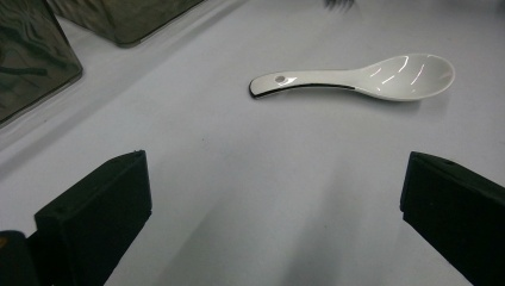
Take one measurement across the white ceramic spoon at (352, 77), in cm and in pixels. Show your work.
True span ≈ 12.7 cm
Edge pixels: (259, 77), (454, 77)
Span in the image = 454 - 259 = 195 px
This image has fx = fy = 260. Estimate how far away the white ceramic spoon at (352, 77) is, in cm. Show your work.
Distance from the camera = focal length · true span / span in the image = 260 · 12.7 / 195 = 16.9 cm
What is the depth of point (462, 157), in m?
0.158
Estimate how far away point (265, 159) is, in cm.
14.7
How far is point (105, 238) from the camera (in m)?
0.066
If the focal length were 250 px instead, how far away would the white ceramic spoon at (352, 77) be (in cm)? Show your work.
Distance from the camera = focal length · true span / span in the image = 250 · 12.7 / 195 = 16.3 cm
